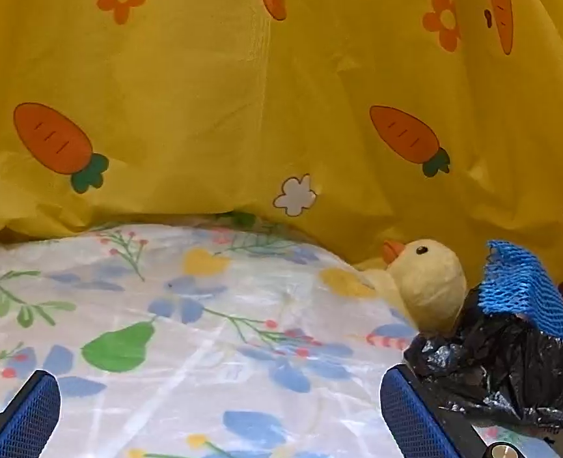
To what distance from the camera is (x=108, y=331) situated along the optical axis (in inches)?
13.60

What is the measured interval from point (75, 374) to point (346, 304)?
0.31m

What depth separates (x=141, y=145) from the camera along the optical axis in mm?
501

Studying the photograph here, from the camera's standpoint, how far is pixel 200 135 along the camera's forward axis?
492mm

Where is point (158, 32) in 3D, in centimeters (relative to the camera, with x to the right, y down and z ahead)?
(-14.5, -25.2, 44.0)

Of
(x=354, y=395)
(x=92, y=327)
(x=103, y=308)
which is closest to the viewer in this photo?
(x=354, y=395)

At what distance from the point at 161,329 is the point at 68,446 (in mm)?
169

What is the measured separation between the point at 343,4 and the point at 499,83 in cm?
26.7

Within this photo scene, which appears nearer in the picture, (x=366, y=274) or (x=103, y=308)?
(x=103, y=308)

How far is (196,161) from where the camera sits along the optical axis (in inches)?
20.00

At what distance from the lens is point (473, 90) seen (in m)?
0.55

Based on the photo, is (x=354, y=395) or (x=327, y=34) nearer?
(x=354, y=395)

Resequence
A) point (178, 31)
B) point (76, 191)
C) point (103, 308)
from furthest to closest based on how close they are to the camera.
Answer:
point (76, 191), point (178, 31), point (103, 308)

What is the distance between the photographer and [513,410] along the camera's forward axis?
0.28 meters

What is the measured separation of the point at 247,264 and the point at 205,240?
8.0 cm

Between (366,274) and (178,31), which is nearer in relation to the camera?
(178,31)

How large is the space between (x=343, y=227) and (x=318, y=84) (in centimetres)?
23.5

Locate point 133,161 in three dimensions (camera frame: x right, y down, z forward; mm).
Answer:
(-201, -96, 514)

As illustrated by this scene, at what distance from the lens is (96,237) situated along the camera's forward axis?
495 mm

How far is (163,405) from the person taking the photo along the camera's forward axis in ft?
0.88

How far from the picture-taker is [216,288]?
1.494ft

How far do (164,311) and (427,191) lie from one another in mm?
506

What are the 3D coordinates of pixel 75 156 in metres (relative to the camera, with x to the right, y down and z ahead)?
(-0.291, -0.110, 0.508)
